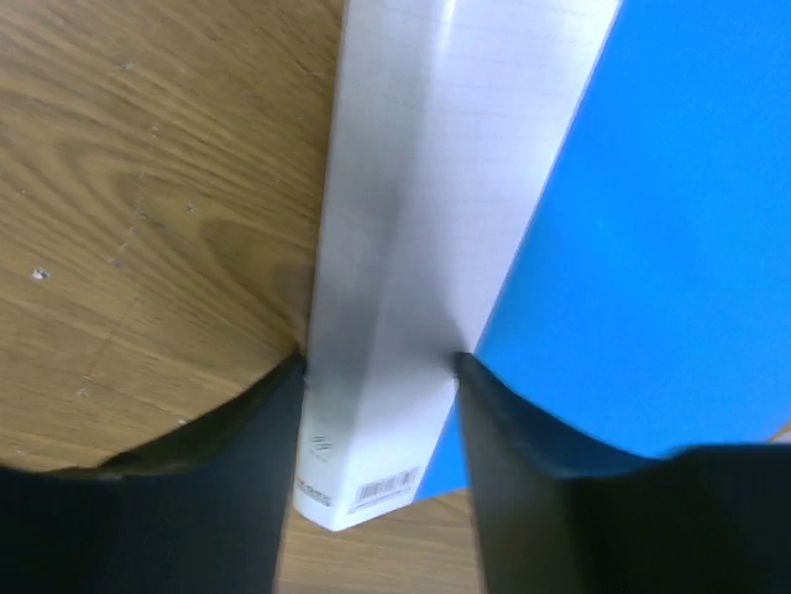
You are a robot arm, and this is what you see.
(1) Please report the left/right offset of the book at pixel (x=624, y=302) from the gripper. Answer in a sentence.
Solution: Measured left/right from the fingertips, the book at pixel (x=624, y=302) sits 0.079 meters to the right.
(2) How far must the end effector move forward until its tips are level with the book at pixel (x=624, y=302)? Answer in a sentence.
Solution: Looking down the gripper's axis, the fingertips are behind the book at pixel (x=624, y=302) by 0.019 meters.
